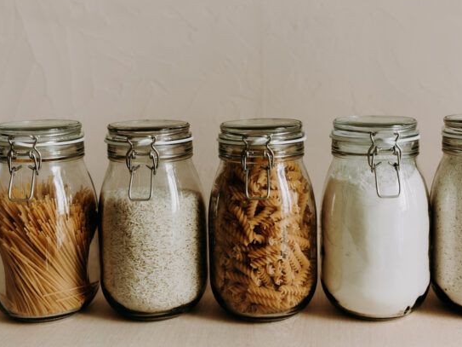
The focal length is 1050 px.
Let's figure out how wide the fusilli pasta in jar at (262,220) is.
Around 10.8cm.
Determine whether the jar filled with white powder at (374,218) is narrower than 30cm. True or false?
True.
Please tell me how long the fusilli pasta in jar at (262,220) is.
Around 20.3cm.
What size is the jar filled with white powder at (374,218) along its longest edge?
Around 20.7cm.
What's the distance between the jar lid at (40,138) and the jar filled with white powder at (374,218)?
Around 35.2cm.
